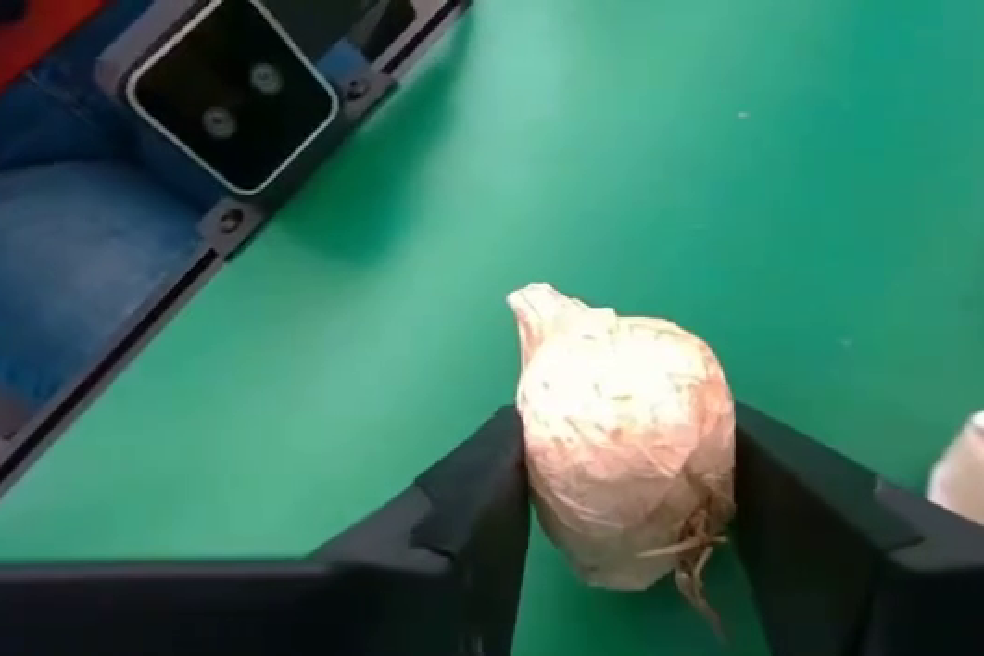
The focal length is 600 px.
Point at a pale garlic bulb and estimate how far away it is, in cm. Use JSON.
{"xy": [625, 406], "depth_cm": 8.6}
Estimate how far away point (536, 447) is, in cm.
8.9
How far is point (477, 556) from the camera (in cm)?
6.5
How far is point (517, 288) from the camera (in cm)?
16.0
